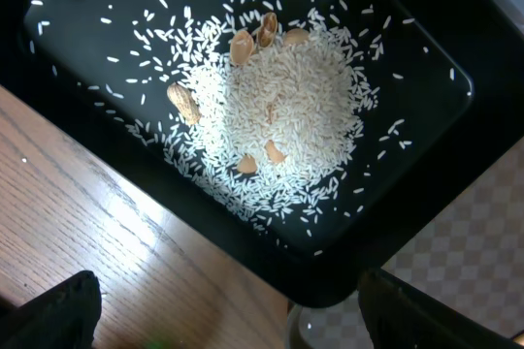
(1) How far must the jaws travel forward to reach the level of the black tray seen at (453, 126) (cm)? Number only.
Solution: 12.7
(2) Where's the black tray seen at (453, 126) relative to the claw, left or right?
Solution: right
